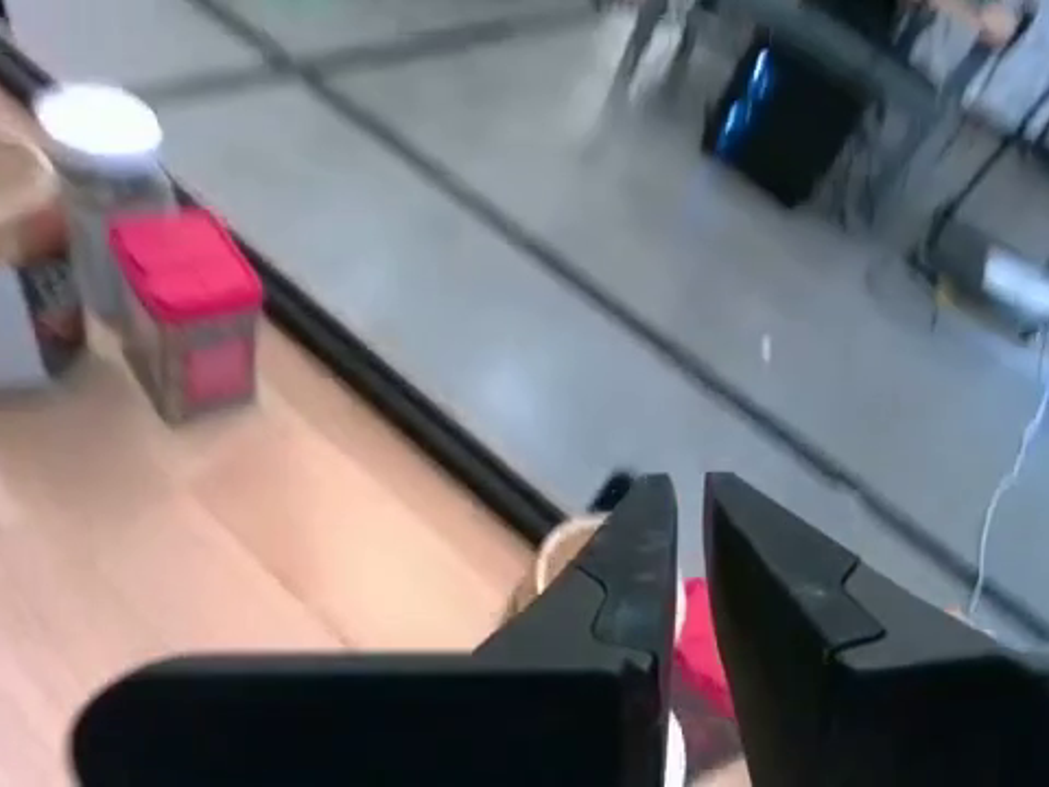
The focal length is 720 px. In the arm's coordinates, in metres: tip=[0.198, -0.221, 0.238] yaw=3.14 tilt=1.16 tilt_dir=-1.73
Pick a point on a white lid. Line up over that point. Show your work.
White lid: at (99, 123)
Where the gripper would land: below the picture
Offset right in the picture ≈ -0.207 m
Offset up in the picture ≈ 0.242 m
Picture right, in the arm's axes = (cos(yaw), sin(yaw)) = (cos(3.14), sin(3.14)) = (-1.000, 0.002)
Picture up, in the arm's axes = (-sin(yaw), cos(yaw)) = (-0.002, -1.000)
Move = offset right × picture right + offset up × picture up = -0.207 × (-1.000, 0.002) + 0.242 × (-0.002, -1.000) = (0.207, -0.242) m
Target = tip + move = (0.198, -0.221) + (0.207, -0.242) = (0.405, -0.463) m
Distance to move = √(0.207² + (-0.242)²) = 0.318 m
Lined up to begin with (within 0.02 m)? 0.318 ≥ 0.02, so no
